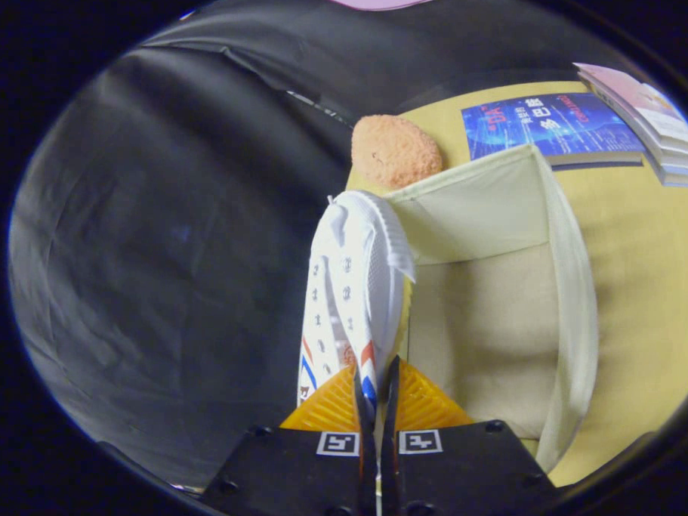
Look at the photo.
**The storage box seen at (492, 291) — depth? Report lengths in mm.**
246 millimetres

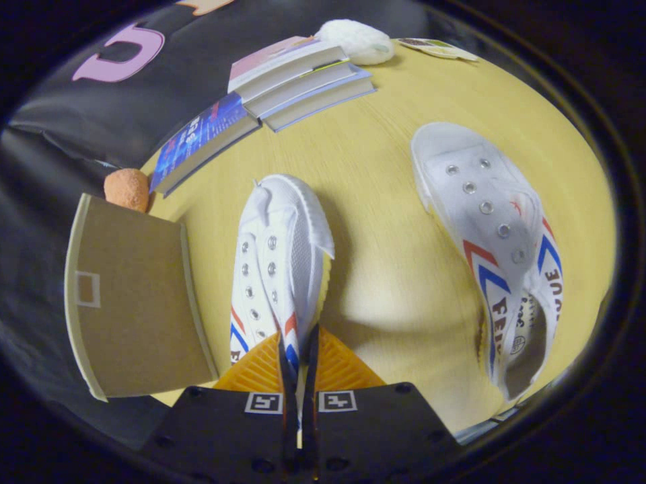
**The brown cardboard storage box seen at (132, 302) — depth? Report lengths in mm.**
165 millimetres

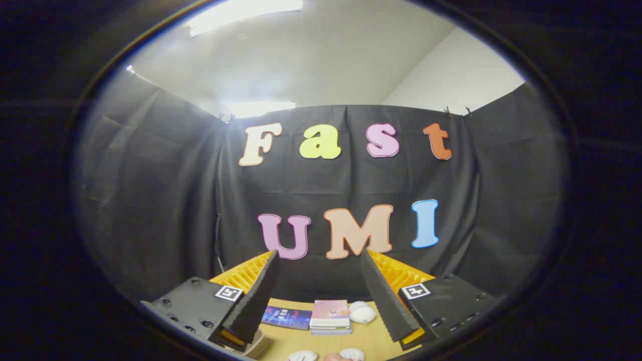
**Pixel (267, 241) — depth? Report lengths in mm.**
896 millimetres

